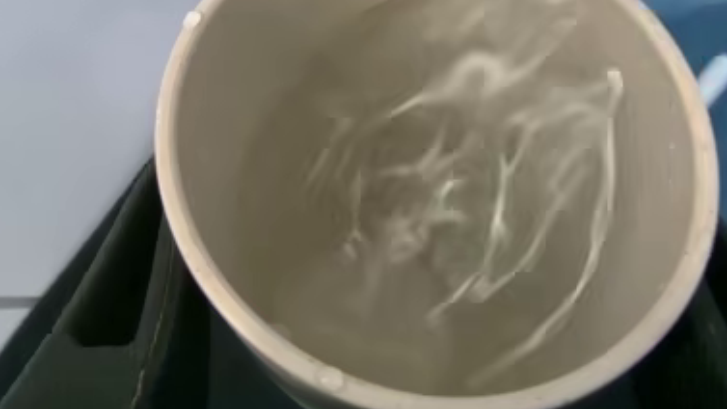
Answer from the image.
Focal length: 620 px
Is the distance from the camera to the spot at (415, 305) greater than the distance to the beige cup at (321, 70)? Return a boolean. true
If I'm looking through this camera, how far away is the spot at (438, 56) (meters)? 0.117 m
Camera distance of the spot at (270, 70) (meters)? 0.107 m
